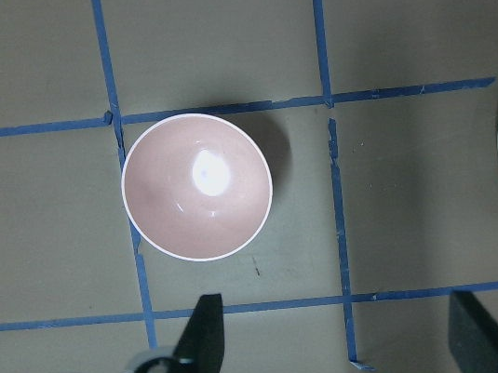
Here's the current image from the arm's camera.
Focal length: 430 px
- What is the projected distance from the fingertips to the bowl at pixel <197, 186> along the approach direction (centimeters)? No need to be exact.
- I'd say 33cm.
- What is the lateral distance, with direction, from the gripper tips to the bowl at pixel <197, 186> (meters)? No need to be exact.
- That's 0.13m left.
